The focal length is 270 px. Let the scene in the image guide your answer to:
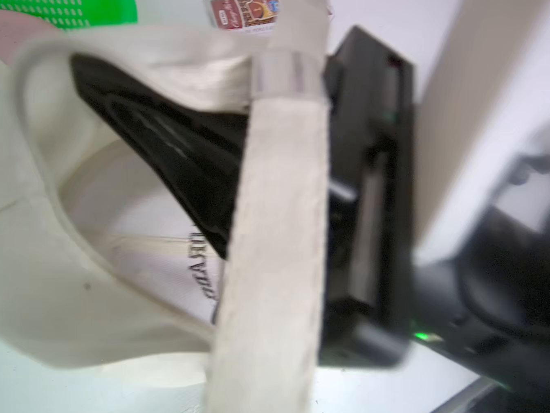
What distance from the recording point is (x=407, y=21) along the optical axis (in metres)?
0.514

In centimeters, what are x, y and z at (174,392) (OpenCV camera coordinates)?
(-12.1, 20.9, 31.3)

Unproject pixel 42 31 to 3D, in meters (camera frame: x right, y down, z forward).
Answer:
(-0.271, -0.191, 0.297)

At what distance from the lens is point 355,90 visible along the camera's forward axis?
0.268 ft

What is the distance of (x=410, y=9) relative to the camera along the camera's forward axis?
52.1 centimetres

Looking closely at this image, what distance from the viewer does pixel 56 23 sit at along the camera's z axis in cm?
31.5

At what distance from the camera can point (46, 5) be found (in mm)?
298

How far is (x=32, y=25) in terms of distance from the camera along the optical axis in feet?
0.960

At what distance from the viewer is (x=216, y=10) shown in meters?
0.397

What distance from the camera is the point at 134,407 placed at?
0.979 feet

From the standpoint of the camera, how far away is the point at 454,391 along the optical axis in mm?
421

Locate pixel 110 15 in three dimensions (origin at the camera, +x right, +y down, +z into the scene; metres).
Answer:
(-0.189, -0.205, 0.302)

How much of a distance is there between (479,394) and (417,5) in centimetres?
60.1
